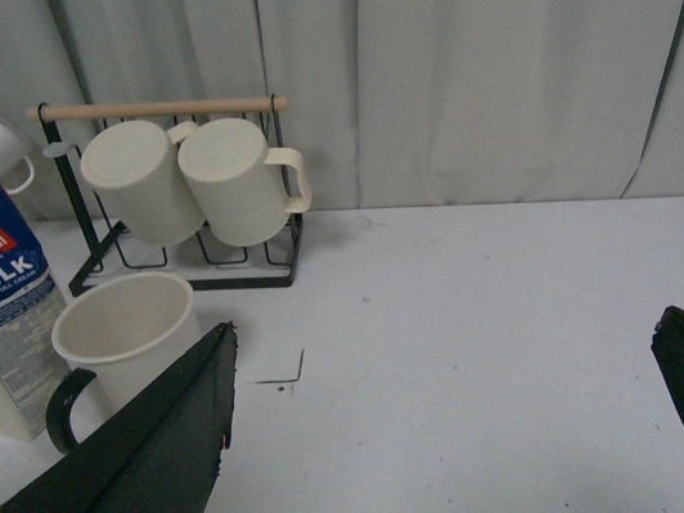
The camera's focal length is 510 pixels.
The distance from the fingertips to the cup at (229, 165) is 352 millimeters.
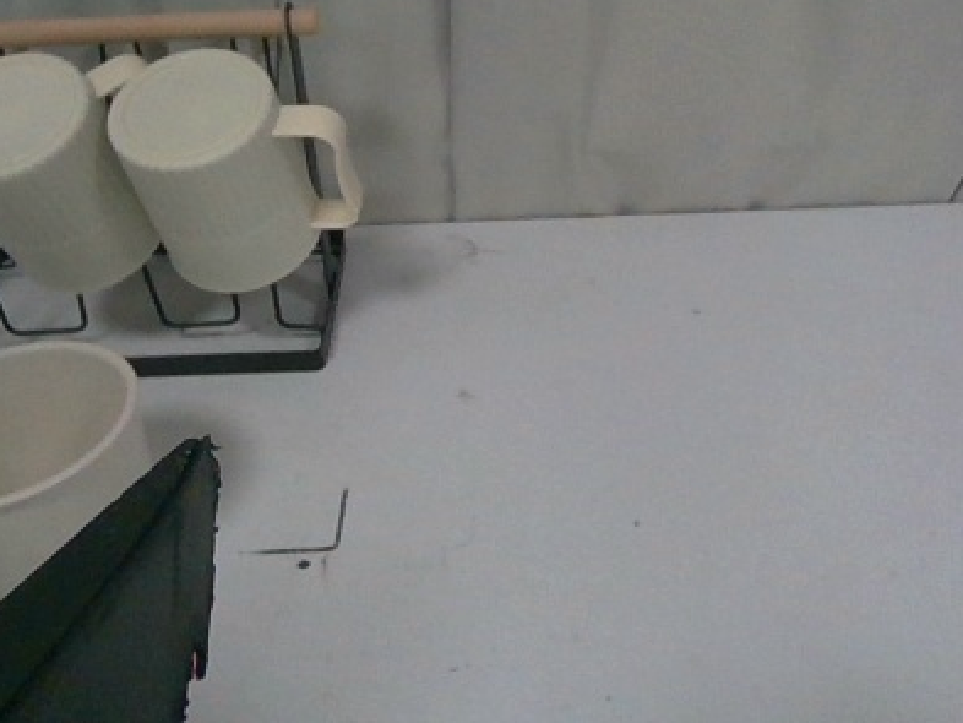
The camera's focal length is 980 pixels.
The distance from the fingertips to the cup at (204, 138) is 352 millimeters.
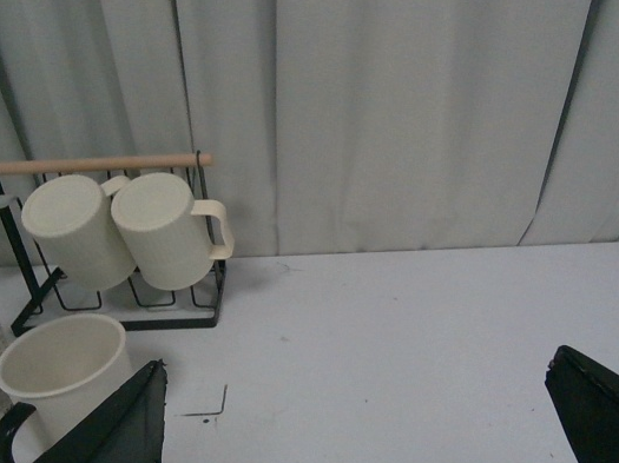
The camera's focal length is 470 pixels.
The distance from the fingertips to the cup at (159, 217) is 350 millimeters.
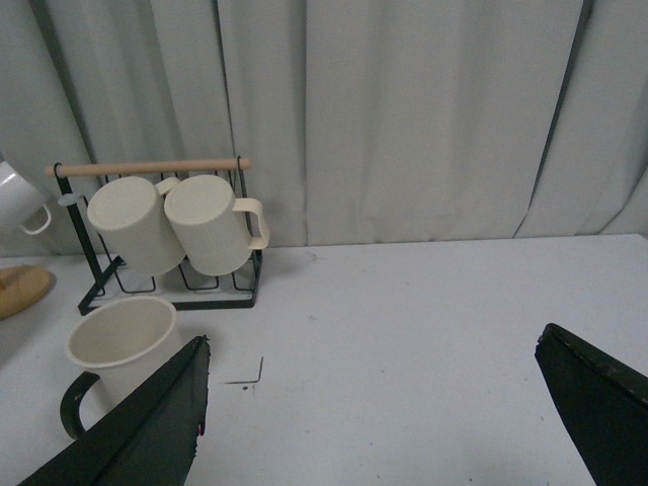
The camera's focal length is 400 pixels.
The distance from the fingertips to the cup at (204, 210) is 354 millimeters.
